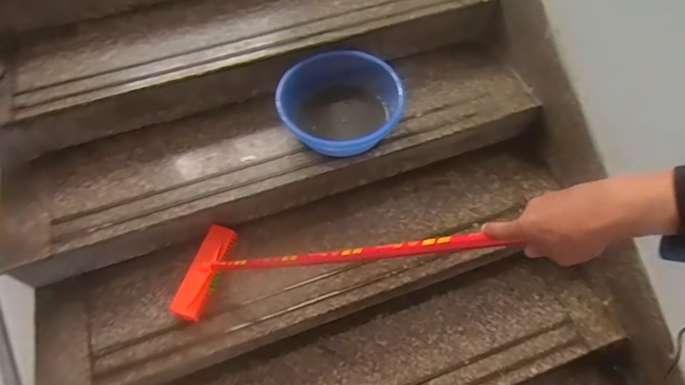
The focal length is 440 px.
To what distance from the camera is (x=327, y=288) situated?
108.6 cm

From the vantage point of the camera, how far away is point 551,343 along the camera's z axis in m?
1.138

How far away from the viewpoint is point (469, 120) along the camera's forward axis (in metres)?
1.155

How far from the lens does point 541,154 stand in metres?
1.217

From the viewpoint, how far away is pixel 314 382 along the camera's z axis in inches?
43.19

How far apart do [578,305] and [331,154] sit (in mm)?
784

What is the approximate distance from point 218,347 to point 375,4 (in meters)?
0.948

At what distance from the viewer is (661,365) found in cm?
105.8

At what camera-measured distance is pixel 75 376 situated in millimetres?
964

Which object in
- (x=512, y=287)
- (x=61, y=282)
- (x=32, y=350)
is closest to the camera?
(x=32, y=350)

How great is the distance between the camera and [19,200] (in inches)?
40.43

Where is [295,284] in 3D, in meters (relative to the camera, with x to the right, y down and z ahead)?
(-0.118, 0.233, 1.097)

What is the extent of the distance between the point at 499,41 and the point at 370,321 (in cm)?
85.5

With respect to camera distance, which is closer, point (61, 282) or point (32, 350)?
point (32, 350)

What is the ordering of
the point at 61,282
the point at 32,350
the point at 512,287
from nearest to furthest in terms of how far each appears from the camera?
the point at 32,350
the point at 61,282
the point at 512,287

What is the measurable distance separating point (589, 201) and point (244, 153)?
2.773 feet

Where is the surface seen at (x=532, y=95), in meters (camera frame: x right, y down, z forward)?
(0.511, -0.261, 1.176)

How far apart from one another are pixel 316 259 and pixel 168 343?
464 millimetres

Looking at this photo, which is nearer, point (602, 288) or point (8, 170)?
point (8, 170)

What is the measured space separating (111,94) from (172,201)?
11.04 inches

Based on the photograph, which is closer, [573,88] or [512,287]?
[573,88]

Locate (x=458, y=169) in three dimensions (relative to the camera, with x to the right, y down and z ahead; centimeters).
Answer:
(33.6, -6.6, 125.7)

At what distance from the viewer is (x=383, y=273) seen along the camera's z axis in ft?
3.564
